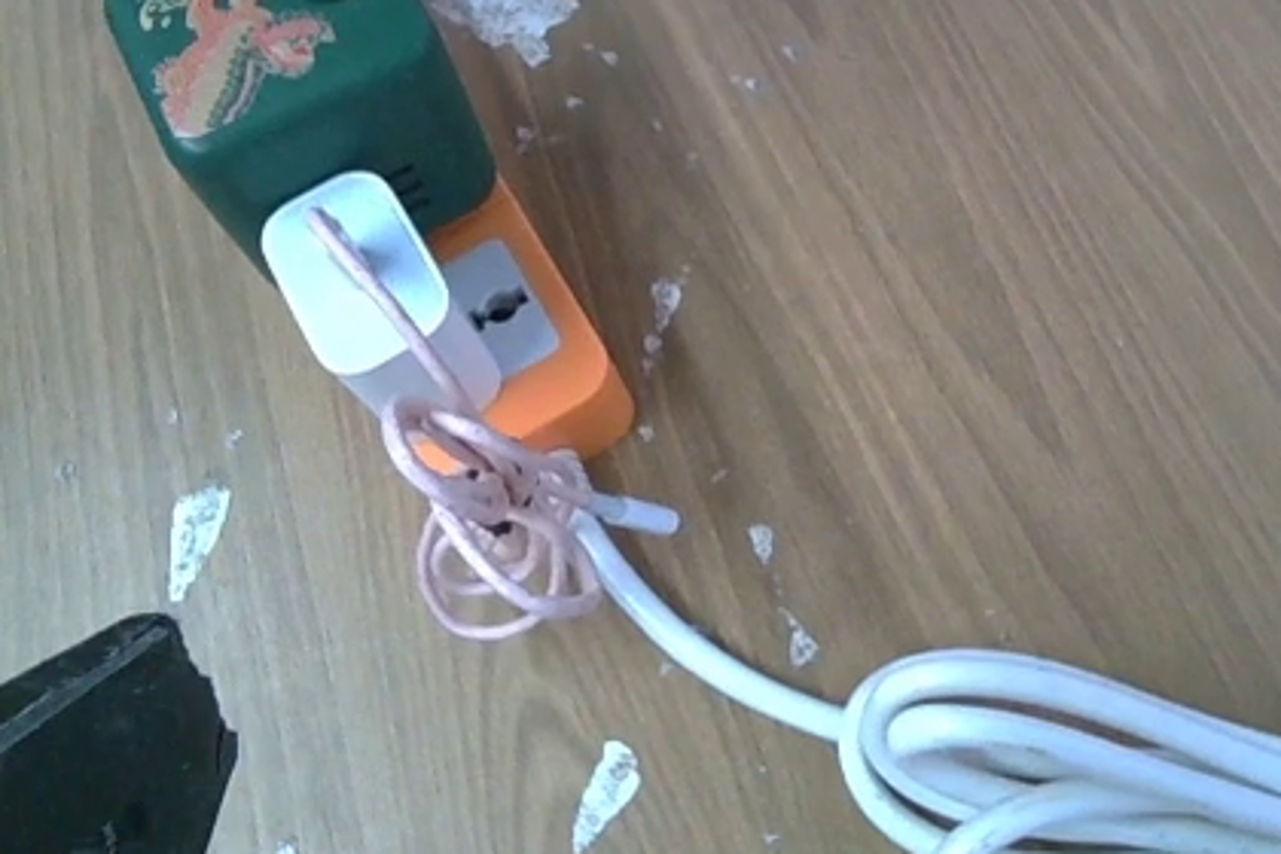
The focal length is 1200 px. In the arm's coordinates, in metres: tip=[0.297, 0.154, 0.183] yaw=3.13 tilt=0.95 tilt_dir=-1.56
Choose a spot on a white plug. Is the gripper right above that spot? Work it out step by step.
White plug: at (355, 343)
Where the gripper would land: (808, 819)
Error right in the image ~ -0.082 m
Error up in the image ~ 0.077 m
Image right, in the arm's axes = (cos(yaw), sin(yaw)) = (cos(3.13), sin(3.13)) = (-1.000, 0.012)
Image up, in the arm's axes = (-sin(yaw), cos(yaw)) = (-0.012, -1.000)
Move = error right * image right + error up * image up = -0.082 * (-1.000, 0.012) + 0.077 * (-0.012, -1.000) = (0.081, -0.078) m
Target = tip + move = (0.297, 0.154) + (0.081, -0.078) = (0.378, 0.076) m
Length of the move = sqrt(0.081**2 + (-0.078)**2) = 0.112 m
Lined up (within 0.02 m)? 0.112 >= 0.02, so no
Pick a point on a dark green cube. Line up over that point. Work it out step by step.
Dark green cube: at (282, 44)
Where the gripper would land: (808, 819)
Error right in the image ~ -0.098 m
Error up in the image ~ 0.133 m
Image right, in the arm's axes = (cos(yaw), sin(yaw)) = (cos(3.13), sin(3.13)) = (-1.000, 0.012)
Image up, in the arm's axes = (-sin(yaw), cos(yaw)) = (-0.012, -1.000)
Move = error right * image right + error up * image up = -0.098 * (-1.000, 0.012) + 0.133 * (-0.012, -1.000) = (0.096, -0.134) m
Target = tip + move = (0.297, 0.154) + (0.096, -0.134) = (0.393, 0.020) m
Length of the move = sqrt(0.096**2 + (-0.134)**2) = 0.165 m
Lined up before moving (within 0.02 m)? 0.165 >= 0.02, so no
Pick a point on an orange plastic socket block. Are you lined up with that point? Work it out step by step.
Orange plastic socket block: at (565, 401)
Where the gripper would land: (808, 819)
Error right in the image ~ -0.050 m
Error up in the image ~ 0.082 m
Image right, in the arm's axes = (cos(yaw), sin(yaw)) = (cos(3.13), sin(3.13)) = (-1.000, 0.012)
Image up, in the arm's axes = (-sin(yaw), cos(yaw)) = (-0.012, -1.000)
Move = error right * image right + error up * image up = -0.050 * (-1.000, 0.012) + 0.082 * (-0.012, -1.000) = (0.049, -0.083) m
Target = tip + move = (0.297, 0.154) + (0.049, -0.083) = (0.346, 0.071) m
Length of the move = sqrt(0.049**2 + (-0.083)**2) = 0.096 m
Lined up (within 0.02 m)? 0.096 >= 0.02, so no
